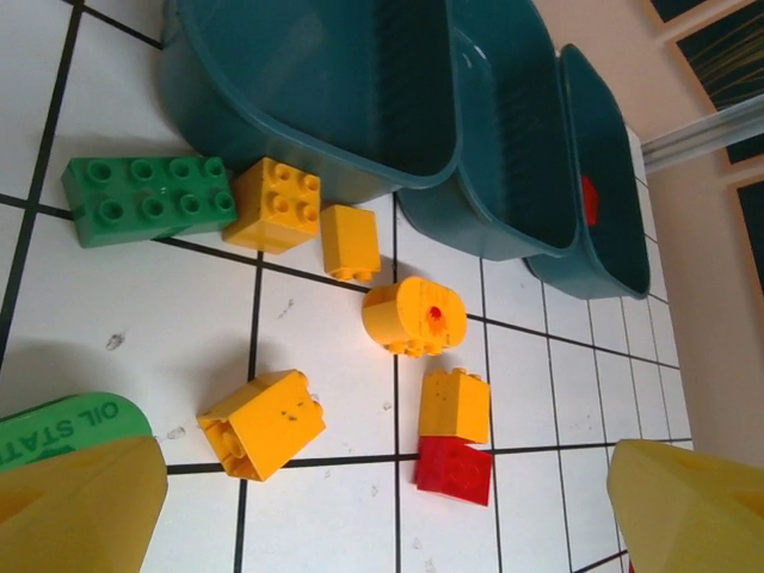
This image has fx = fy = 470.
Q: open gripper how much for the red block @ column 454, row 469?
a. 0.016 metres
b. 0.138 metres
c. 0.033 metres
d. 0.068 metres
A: c. 0.033 metres
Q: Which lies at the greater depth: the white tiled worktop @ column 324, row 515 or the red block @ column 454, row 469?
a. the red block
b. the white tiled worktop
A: a. the red block
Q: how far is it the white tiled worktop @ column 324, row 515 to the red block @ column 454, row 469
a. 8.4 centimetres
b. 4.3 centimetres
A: a. 8.4 centimetres
